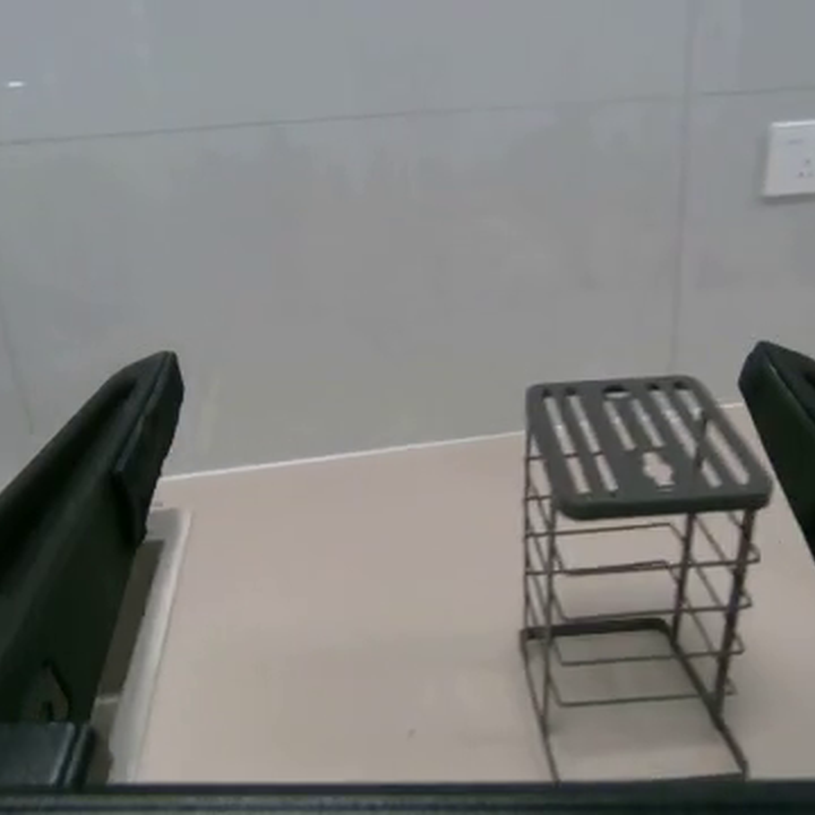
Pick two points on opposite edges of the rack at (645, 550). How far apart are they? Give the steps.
Actual size ~ 22.1 cm
Edges: (644, 701), (648, 378)
Size in pixels = sqrt((648 - 644)**2 + (701 - 378)**2) = 323 px
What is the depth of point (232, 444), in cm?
87.3
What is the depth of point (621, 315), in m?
0.91
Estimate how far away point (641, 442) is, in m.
0.42
